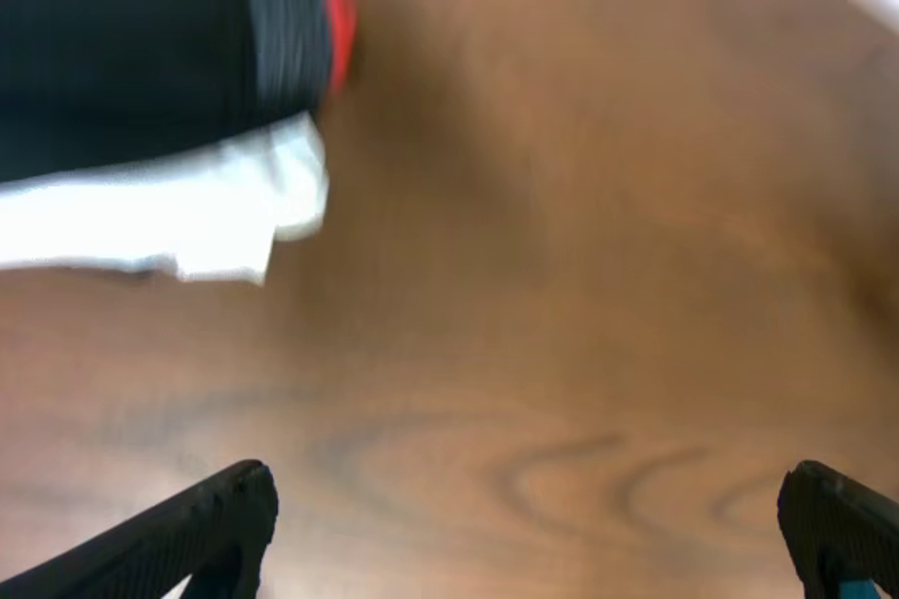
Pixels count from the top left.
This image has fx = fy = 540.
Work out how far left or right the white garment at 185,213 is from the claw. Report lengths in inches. Estimate: 6.4 inches to the left.
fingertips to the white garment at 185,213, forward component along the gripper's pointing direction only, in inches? About 6.8 inches, forward only.
